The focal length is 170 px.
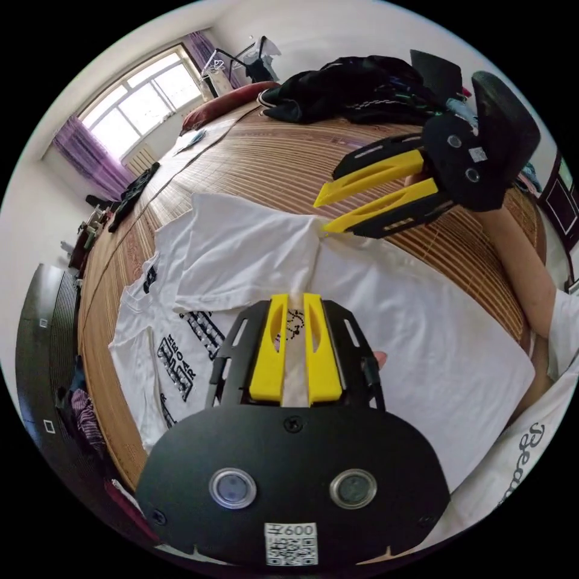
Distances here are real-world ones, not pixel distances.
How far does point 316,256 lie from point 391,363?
11.1 cm

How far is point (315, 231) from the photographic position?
0.15 metres

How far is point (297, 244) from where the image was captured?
15.5cm

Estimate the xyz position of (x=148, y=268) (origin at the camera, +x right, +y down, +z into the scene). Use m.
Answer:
(-0.250, -0.046, 0.232)

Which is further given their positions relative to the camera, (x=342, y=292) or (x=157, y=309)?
(x=157, y=309)

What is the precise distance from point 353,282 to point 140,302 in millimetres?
316

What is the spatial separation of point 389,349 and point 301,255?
109mm

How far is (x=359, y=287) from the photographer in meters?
0.14

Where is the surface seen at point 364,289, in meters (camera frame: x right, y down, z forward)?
(0.059, -0.005, 0.133)

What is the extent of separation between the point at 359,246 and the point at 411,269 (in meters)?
0.05

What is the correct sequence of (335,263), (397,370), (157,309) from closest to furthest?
(397,370) < (335,263) < (157,309)

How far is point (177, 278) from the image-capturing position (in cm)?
20.7

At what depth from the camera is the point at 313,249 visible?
15.1 centimetres

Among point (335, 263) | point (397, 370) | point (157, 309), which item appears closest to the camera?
point (397, 370)

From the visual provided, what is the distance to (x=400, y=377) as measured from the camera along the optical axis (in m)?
0.11

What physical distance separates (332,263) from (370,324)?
6.1 centimetres

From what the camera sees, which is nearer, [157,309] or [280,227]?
[280,227]

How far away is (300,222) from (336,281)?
0.231ft

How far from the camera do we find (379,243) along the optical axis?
144 millimetres

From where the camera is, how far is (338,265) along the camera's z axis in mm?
146

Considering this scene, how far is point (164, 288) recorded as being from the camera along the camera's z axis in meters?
0.21

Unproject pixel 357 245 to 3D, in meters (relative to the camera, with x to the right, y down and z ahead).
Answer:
(0.059, -0.046, 0.147)

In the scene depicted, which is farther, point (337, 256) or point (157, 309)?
point (157, 309)
